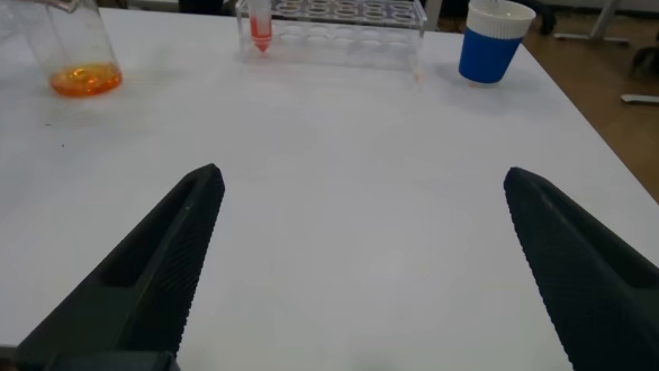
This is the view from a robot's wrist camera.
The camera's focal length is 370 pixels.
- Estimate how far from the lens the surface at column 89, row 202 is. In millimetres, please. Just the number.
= 307
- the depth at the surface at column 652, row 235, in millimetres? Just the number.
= 303
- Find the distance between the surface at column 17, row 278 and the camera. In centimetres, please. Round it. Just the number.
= 25
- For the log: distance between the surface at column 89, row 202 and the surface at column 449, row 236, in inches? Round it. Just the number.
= 12
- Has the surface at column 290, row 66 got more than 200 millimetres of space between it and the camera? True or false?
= True.
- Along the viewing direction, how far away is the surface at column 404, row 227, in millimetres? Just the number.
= 301
